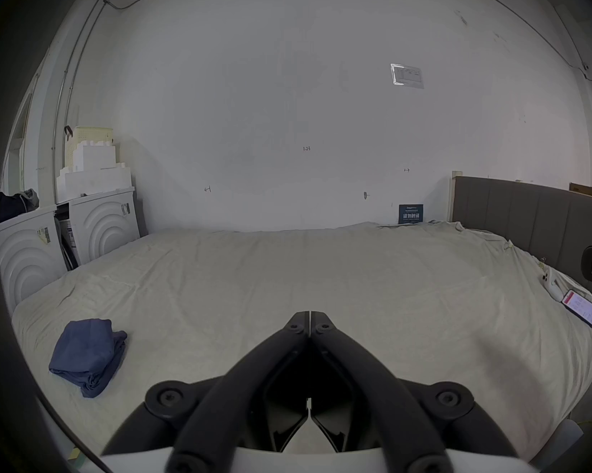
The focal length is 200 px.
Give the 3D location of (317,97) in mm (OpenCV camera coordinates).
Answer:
(114, -805, 991)

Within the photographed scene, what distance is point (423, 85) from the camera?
0.882 meters

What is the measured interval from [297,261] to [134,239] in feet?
4.040

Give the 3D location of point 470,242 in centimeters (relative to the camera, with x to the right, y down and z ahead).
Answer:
(74.5, 3.8, 66.0)

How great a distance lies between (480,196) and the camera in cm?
73.3

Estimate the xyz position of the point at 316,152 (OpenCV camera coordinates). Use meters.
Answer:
(0.116, -0.478, 1.094)

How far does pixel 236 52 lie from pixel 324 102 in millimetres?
699

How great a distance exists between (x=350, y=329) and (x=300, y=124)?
1.074m

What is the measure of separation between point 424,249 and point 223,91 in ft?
4.587

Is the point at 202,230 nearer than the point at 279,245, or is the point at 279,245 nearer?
the point at 279,245

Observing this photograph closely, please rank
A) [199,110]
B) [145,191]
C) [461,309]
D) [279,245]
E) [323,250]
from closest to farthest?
[461,309]
[323,250]
[279,245]
[199,110]
[145,191]

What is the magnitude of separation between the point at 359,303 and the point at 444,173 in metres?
1.151

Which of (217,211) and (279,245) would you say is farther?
(217,211)

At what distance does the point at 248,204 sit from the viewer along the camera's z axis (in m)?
1.216

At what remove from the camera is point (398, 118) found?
3.223ft

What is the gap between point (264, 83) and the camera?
983 millimetres

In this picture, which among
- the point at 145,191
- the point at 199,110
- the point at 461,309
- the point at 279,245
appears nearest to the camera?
the point at 461,309

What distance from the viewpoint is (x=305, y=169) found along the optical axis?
3.701ft

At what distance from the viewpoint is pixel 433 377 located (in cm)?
23.2

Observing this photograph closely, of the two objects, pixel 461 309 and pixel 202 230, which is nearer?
pixel 461 309

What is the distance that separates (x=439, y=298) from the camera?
41.6 cm

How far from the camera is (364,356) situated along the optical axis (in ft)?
0.224

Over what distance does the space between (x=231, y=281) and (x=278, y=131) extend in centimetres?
89.3
